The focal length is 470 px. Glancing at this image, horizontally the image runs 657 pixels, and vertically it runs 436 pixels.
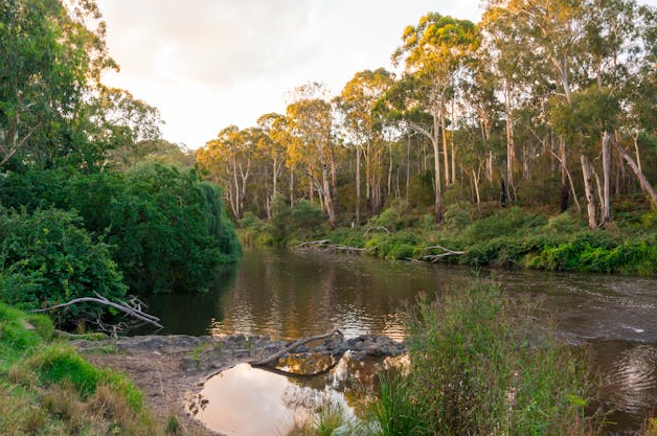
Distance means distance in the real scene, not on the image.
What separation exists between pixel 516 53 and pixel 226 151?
40597 mm

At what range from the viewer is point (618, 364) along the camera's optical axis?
874 centimetres

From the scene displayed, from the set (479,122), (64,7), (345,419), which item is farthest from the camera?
(479,122)

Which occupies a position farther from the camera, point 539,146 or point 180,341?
point 539,146

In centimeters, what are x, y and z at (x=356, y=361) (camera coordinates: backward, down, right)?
(-934, 280, 55)

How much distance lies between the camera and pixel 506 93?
33.0 m

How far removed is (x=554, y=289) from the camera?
16.8 meters

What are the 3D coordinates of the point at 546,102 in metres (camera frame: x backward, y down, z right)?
(-28.40, -7.03, 13.32)

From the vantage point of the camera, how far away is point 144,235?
15.1 m

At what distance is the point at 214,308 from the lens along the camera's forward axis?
49.5 feet

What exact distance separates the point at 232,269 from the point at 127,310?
46.4ft

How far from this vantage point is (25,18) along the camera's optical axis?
1129 cm

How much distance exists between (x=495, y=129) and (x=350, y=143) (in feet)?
49.0

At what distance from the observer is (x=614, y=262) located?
790 inches

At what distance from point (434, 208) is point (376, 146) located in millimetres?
13493

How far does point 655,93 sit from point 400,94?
16.7 m

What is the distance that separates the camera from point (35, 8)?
11.4 meters

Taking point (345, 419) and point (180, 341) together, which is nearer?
point (345, 419)

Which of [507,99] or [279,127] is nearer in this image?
[507,99]

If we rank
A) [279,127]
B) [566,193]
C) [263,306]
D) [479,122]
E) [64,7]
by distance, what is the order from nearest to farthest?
[263,306] → [64,7] → [566,193] → [479,122] → [279,127]

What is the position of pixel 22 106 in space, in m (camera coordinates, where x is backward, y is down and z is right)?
(-11.12, -2.61, -7.10)

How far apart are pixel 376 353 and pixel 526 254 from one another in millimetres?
16193

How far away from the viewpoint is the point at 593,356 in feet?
29.5
